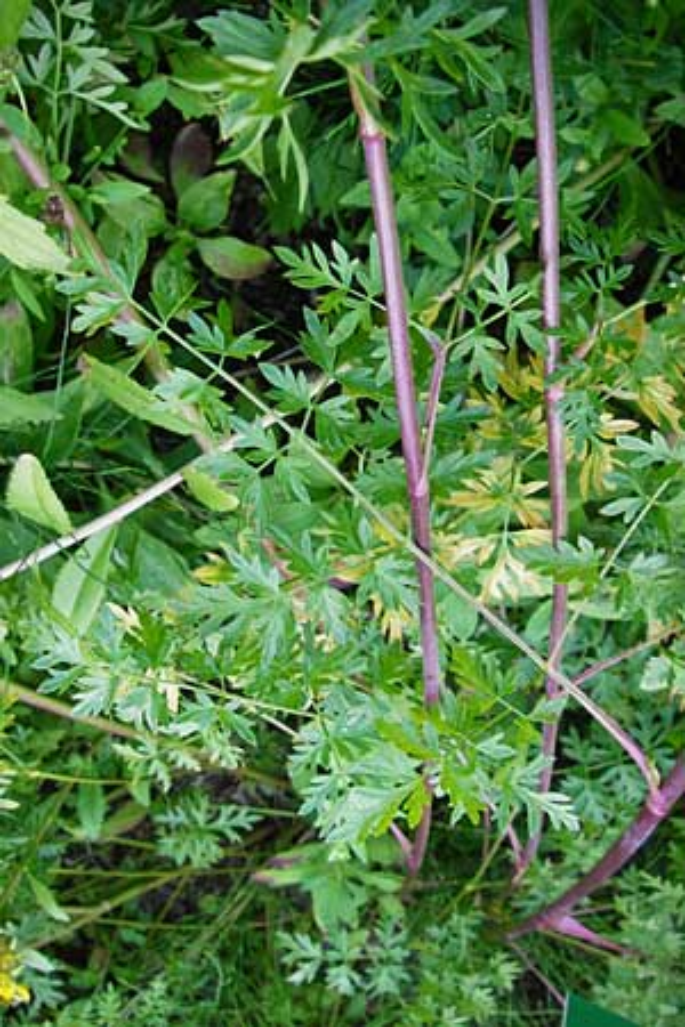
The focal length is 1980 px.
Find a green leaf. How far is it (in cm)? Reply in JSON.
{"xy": [135, 398], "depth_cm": 123.3}
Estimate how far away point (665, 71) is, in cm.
149.5
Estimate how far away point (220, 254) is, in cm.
156.7
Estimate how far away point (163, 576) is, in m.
1.484
